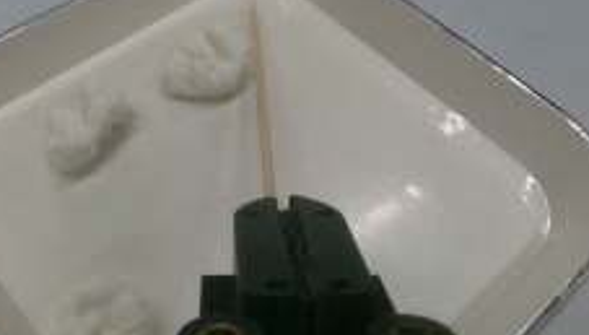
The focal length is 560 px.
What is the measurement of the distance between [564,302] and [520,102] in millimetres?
56

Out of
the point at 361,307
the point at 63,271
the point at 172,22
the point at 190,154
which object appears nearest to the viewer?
the point at 361,307

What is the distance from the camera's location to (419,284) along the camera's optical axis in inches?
5.78

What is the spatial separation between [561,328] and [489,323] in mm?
20

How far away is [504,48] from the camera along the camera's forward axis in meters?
0.204

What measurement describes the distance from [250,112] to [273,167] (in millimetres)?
20

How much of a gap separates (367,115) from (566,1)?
9.9cm

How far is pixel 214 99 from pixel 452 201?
75 mm

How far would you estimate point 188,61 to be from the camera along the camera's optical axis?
0.553 feet

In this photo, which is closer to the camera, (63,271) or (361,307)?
(361,307)

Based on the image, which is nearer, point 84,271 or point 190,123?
point 84,271

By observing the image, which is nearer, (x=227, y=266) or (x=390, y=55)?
(x=227, y=266)

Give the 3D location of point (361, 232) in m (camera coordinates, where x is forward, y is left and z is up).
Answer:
(0.153, -0.018, -0.018)

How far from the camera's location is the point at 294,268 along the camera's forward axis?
86 mm

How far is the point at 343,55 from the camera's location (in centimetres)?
18.8

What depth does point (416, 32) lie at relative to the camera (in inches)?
7.11

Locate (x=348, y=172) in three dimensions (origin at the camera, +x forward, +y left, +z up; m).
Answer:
(0.163, -0.015, -0.002)

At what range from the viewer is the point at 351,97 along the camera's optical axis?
17.9cm

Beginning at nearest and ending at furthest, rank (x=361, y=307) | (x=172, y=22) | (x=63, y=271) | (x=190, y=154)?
(x=361, y=307)
(x=63, y=271)
(x=190, y=154)
(x=172, y=22)

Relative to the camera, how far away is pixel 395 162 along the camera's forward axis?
0.550 ft

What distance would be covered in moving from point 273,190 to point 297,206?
4.6cm

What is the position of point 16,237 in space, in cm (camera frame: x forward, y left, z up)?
(13.8, 7.2, -1.8)

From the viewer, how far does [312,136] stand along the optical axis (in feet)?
0.554
